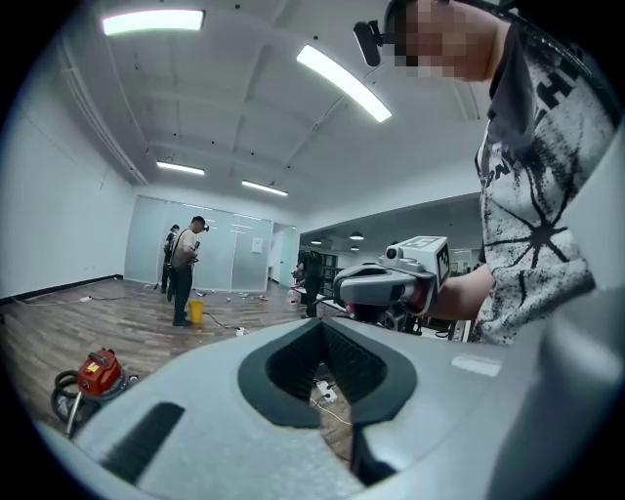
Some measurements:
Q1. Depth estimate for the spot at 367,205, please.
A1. 3.11m.

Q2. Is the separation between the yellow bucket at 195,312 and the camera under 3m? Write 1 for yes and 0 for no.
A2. 1

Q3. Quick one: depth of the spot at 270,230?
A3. 4.91m.

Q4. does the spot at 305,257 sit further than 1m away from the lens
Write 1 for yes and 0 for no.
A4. 1

